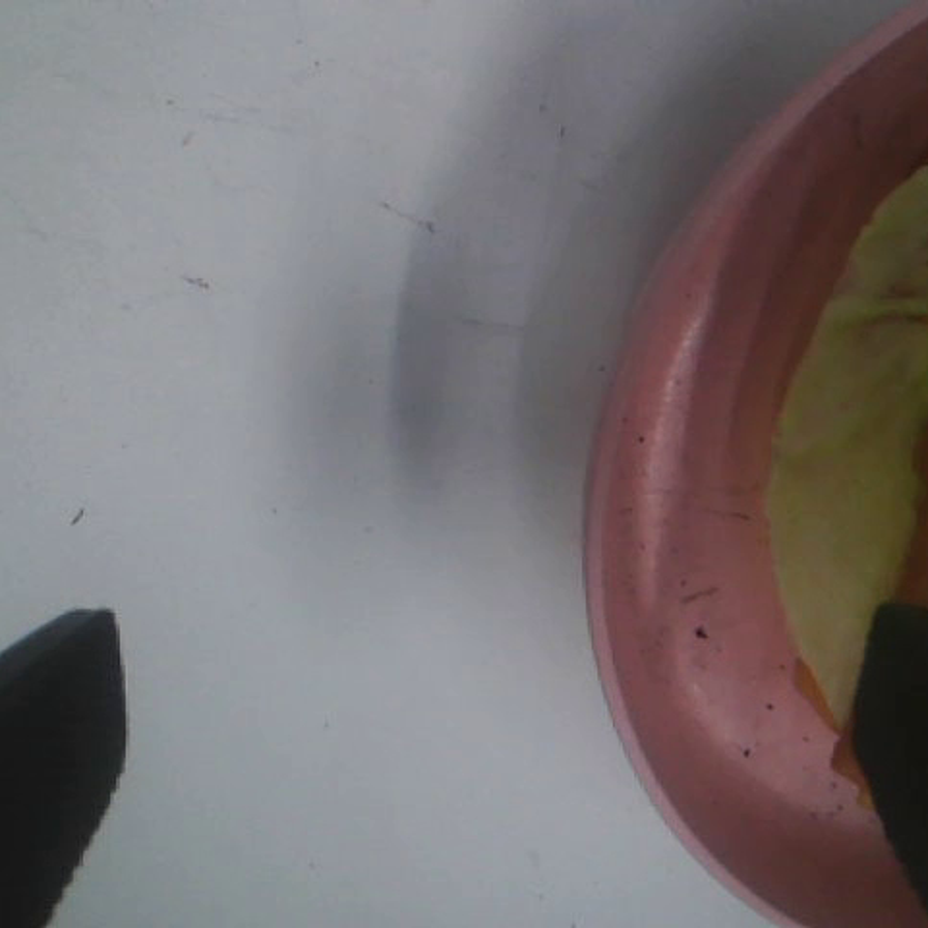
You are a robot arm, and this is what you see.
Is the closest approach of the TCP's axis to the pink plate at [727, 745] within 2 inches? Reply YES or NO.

NO

